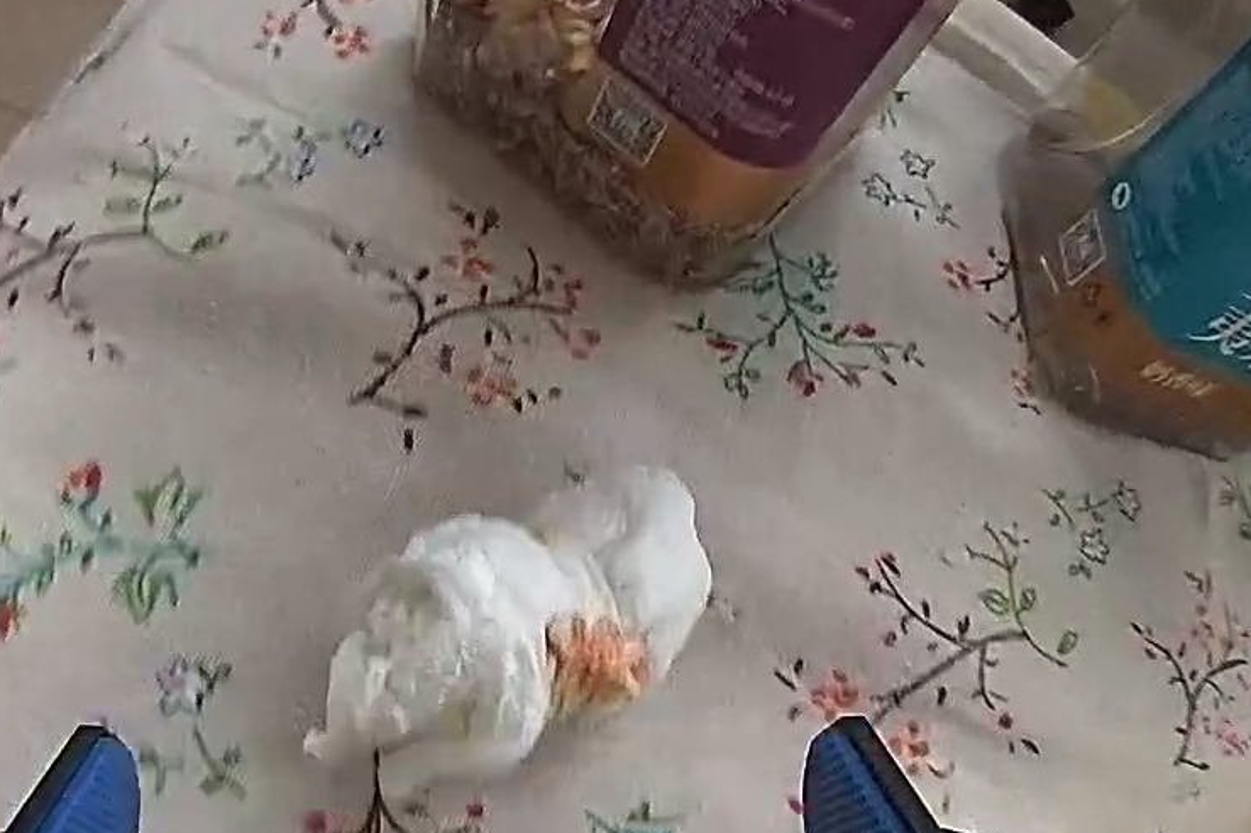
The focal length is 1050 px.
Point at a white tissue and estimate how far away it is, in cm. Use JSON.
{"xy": [488, 632], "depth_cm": 14.0}
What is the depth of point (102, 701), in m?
0.160
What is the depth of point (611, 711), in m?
0.180
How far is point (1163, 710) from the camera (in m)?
0.202
